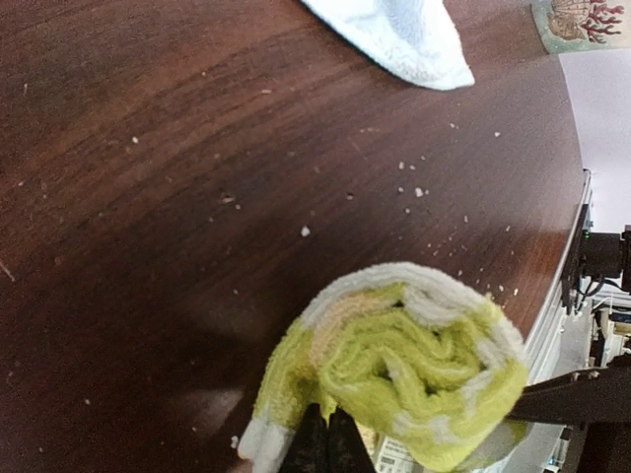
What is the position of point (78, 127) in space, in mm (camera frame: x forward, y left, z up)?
(62, 60, 29)

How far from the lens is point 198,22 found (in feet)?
0.25

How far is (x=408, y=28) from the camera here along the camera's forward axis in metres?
0.11

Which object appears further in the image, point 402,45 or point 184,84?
point 402,45

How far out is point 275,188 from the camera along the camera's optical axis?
9.8 centimetres

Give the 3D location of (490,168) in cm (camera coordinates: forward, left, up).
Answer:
(18.5, -10.4, 4.9)

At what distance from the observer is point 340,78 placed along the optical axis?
0.362 ft

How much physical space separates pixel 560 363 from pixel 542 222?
0.25m

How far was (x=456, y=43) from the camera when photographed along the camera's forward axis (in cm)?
14.2

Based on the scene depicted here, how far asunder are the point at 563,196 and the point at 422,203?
303 mm

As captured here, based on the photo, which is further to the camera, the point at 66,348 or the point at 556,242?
the point at 556,242

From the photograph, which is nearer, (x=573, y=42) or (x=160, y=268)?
(x=160, y=268)

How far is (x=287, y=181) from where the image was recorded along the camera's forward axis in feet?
0.33

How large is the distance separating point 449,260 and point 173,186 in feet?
0.43

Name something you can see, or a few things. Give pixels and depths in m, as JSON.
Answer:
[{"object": "thick roll", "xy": [404, 360], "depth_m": 0.080}]

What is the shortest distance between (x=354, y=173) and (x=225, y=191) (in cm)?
4.8

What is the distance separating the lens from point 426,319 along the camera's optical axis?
81 mm

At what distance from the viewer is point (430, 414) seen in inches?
2.94
